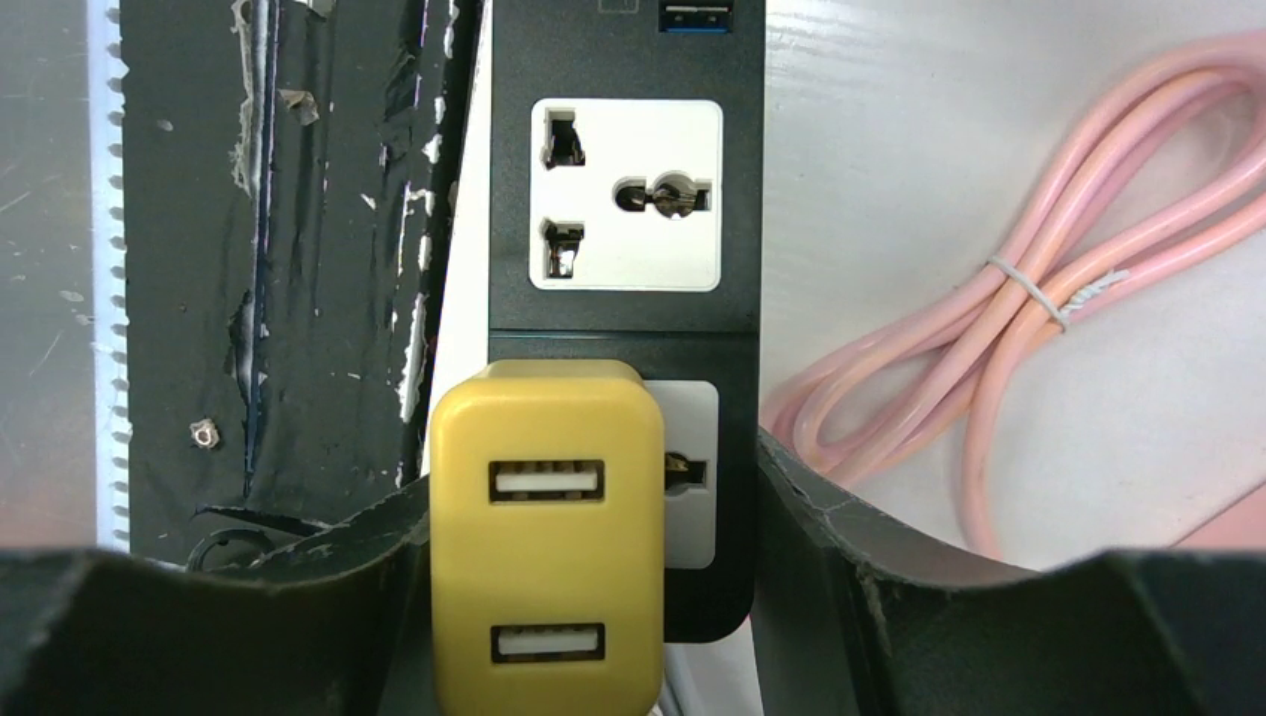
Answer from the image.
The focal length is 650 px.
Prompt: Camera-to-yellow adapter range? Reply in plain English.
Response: The distance between the lens and the yellow adapter is 69mm.

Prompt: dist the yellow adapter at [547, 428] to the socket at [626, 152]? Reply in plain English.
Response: The yellow adapter at [547, 428] and the socket at [626, 152] sit about 62mm from each other.

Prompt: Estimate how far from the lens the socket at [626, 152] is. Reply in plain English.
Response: From the viewpoint of this photo, the socket at [626, 152] is 112mm away.

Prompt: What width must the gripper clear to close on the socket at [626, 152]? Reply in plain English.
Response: The true width of the socket at [626, 152] is 33mm.

